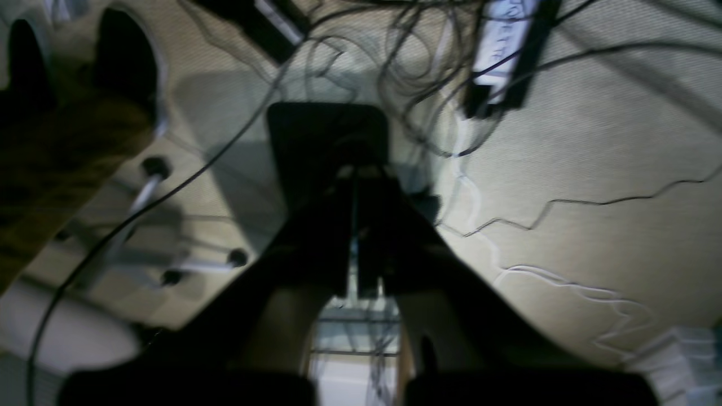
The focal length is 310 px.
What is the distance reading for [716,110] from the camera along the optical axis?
0.193 meters
